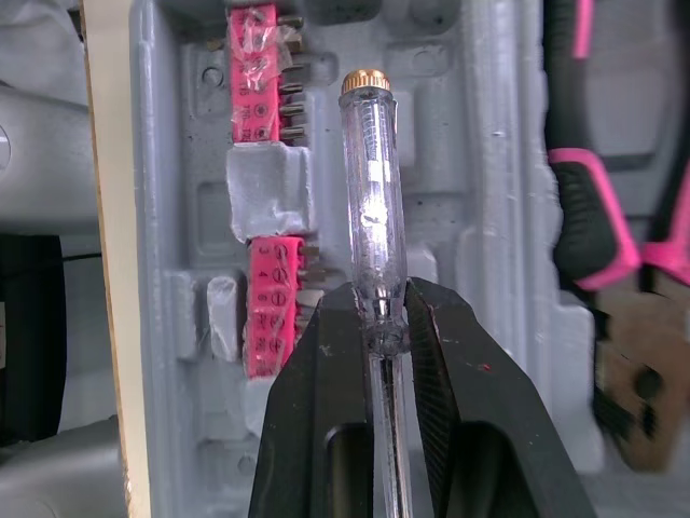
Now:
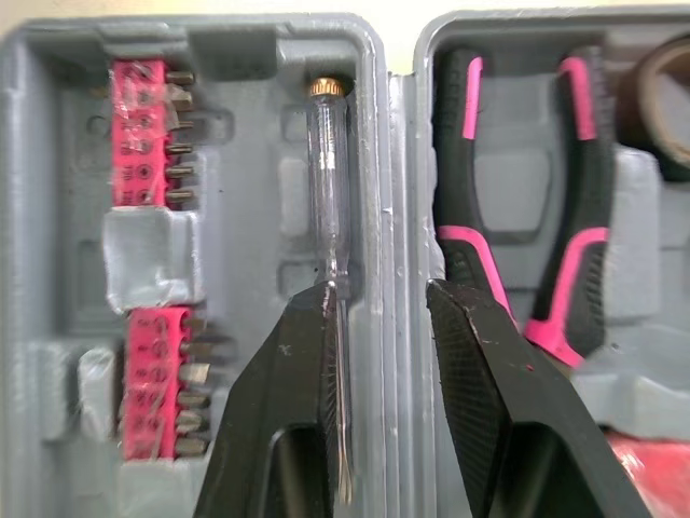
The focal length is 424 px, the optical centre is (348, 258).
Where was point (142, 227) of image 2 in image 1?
[260, 161]
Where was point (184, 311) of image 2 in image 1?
[300, 240]
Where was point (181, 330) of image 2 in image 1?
[298, 257]
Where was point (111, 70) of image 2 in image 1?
[229, 17]
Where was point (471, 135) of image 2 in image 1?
[583, 55]
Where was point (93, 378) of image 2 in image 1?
[219, 302]
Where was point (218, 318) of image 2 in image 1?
[328, 251]
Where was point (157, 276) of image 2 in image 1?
[274, 208]
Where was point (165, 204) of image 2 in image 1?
[280, 140]
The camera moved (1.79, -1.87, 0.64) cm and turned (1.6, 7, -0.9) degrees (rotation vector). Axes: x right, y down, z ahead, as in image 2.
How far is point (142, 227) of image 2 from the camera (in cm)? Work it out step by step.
Same point in image 1: (260, 161)
Lens distortion: small
With the camera's turn undone = (260, 161) rotated by (-1.6, -7, 0.9) degrees = (207, 169)
Shift in x = 207 - 142 = 65 px
Pixels from centre = 207 - 348 = -141 px
Depth = (focal length * move right - pixels from centre * move ahead) / shift = (424 * 1.79 - (-141) * 0.64) / 65 = (758.96 - (-90.24)) / 65 = 849.2 / 65 = 13.1 cm
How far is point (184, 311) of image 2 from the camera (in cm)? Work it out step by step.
Same point in image 1: (300, 240)
Lens distortion: small
With the camera's turn undone = (300, 240) rotated by (-1.6, -7, 0.9) degrees = (247, 250)
Shift in x = 247 - 184 = 63 px
Pixels from centre = 247 - 348 = -101 px
Depth = (focal length * move right - pixels from centre * move ahead) / shift = (424 * 1.79 - (-101) * 0.64) / 63 = (758.96 - (-64.64)) / 63 = 823.6 / 63 = 13.1 cm
